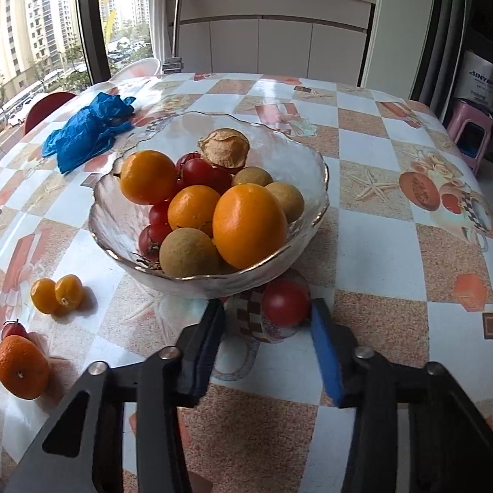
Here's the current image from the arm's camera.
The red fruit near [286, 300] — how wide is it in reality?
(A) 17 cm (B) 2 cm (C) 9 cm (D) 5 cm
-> (B) 2 cm
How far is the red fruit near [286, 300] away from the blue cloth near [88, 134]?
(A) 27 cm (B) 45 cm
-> (A) 27 cm
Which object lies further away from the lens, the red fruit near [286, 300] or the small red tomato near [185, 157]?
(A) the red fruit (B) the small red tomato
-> (B) the small red tomato
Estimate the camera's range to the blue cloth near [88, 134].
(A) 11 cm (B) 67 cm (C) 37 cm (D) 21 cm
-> (D) 21 cm
